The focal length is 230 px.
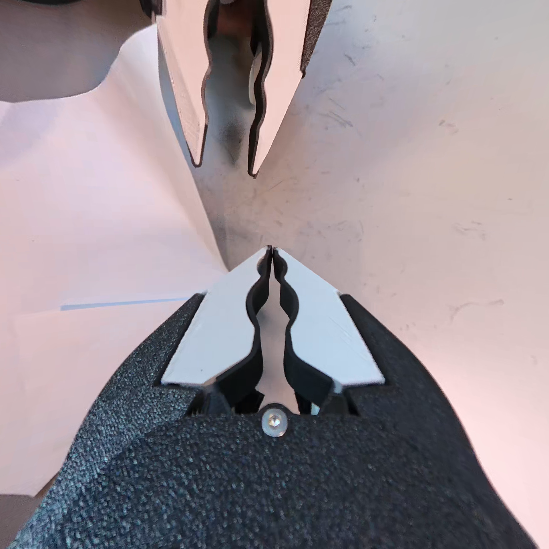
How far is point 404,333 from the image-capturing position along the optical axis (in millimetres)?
165

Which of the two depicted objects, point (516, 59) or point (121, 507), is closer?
point (121, 507)

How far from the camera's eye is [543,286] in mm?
169

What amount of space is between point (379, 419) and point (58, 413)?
207 millimetres

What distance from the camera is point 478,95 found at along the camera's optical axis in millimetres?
192

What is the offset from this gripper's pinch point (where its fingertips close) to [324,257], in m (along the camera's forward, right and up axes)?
(0.020, 0.037, -0.002)

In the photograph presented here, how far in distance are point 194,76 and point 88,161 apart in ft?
0.405

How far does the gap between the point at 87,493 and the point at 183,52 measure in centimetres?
16.7

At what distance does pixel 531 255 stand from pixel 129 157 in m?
0.318

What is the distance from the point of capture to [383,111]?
0.190m

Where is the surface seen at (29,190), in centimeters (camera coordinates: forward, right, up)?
(17.9, -19.0, 6.5)

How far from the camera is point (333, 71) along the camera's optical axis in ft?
0.639

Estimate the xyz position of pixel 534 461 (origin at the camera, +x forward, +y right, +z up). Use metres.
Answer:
(0.153, 0.172, -0.124)

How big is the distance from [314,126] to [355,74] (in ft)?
0.197

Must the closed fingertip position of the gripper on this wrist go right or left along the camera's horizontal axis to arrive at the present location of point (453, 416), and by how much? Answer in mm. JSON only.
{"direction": "right", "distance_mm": 44}

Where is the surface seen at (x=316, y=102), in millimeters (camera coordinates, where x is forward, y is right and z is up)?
(191, 34, 143)

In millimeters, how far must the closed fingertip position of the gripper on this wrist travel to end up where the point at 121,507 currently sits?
128

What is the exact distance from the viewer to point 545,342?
16.4 cm

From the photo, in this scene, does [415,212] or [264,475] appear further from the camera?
[415,212]

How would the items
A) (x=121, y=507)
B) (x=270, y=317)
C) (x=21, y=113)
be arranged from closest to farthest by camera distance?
(x=121, y=507) → (x=270, y=317) → (x=21, y=113)

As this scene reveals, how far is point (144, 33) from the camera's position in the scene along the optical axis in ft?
0.653

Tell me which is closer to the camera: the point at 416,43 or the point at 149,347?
the point at 149,347

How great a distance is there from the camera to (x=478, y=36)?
199mm

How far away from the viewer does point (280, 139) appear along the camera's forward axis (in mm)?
186

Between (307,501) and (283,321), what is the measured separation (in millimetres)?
125

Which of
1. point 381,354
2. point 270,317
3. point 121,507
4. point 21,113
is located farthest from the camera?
point 21,113

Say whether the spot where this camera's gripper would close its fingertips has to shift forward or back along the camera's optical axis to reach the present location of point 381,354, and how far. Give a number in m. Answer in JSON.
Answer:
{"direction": "back", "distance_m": 0.081}
